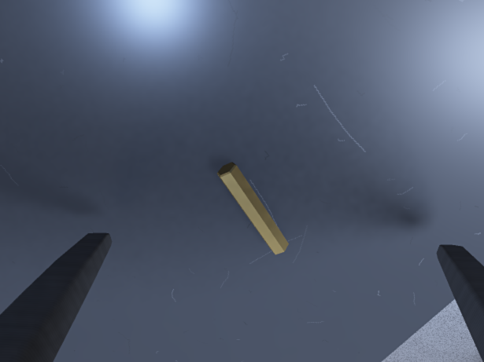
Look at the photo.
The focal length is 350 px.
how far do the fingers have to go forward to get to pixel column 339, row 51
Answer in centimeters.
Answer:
Something like 1.0 centimeters.
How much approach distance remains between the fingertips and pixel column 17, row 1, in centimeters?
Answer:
0.9 centimeters forward.
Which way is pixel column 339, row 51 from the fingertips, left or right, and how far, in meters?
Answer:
0.016 meters to the right, more or less.
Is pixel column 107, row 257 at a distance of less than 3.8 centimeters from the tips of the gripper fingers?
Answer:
nope
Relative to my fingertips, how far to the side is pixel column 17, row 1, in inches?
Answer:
Around 2.5 inches to the left.
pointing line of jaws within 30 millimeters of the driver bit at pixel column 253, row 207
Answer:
yep
